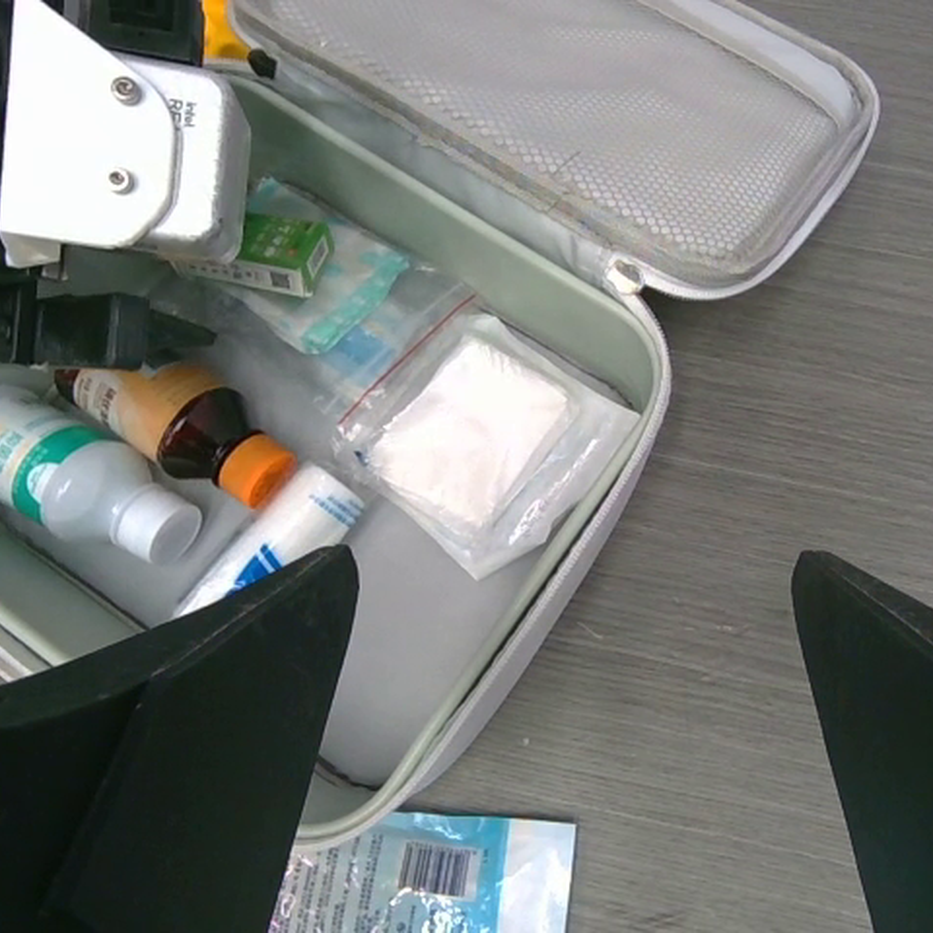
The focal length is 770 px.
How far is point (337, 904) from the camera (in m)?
0.293
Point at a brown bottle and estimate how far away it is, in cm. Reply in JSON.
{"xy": [175, 413], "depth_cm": 30.5}
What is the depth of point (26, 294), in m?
0.242
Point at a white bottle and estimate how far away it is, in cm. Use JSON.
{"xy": [76, 481], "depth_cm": 29.9}
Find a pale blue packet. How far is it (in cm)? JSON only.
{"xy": [426, 873], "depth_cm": 29.8}
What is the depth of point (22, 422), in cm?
30.4
